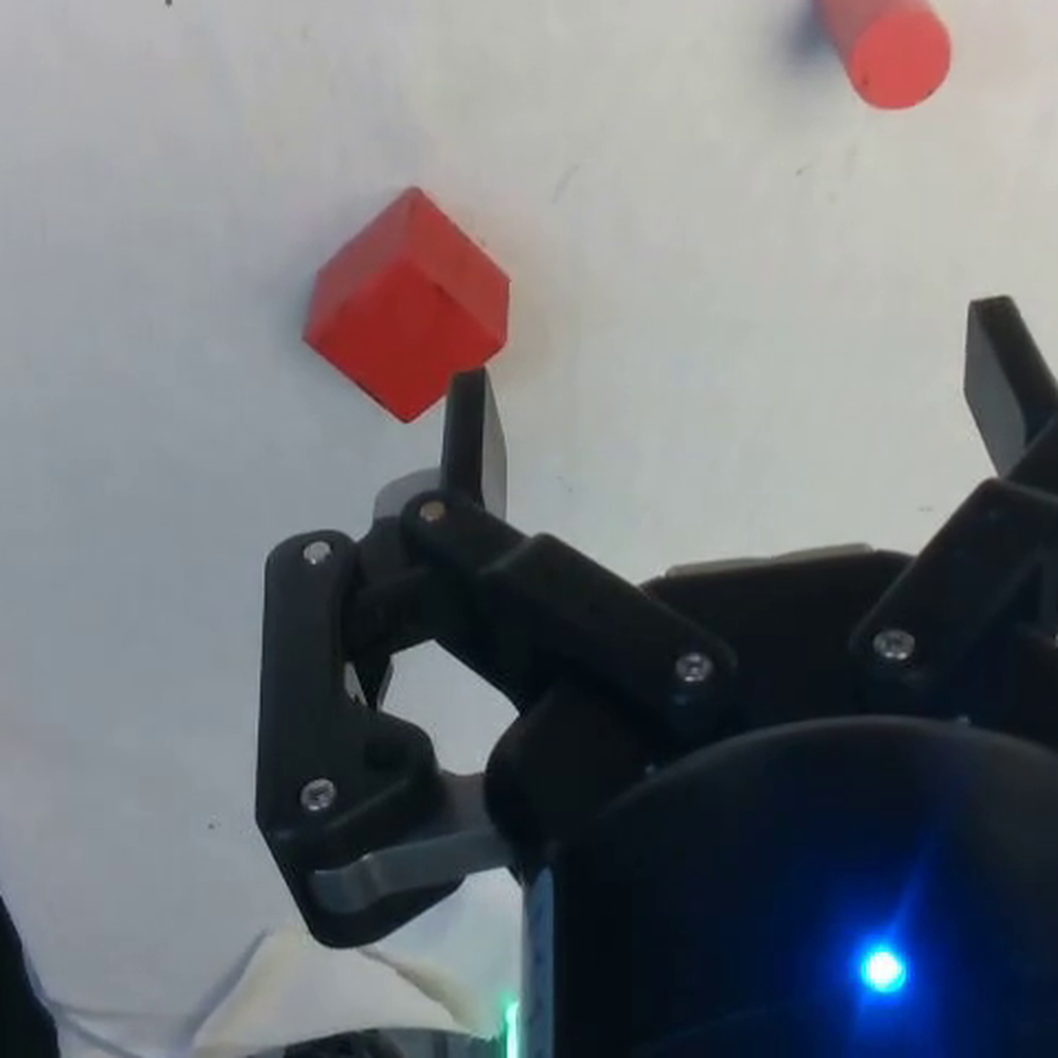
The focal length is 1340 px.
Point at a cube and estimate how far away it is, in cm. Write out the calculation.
Pixel: (408, 309)
Opposite edges: (345, 374), (474, 244)
Span in the image = sqrt((474 - 345)^2 + (374 - 244)^2) = 183 px
Physical span ≈ 6.6 cm
Distance = focal length * physical span / span in the image = 1340 * 6.6 / 183 = 48.3 cm
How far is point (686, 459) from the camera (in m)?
0.543
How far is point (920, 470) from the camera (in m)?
0.549
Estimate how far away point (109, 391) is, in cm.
52.0
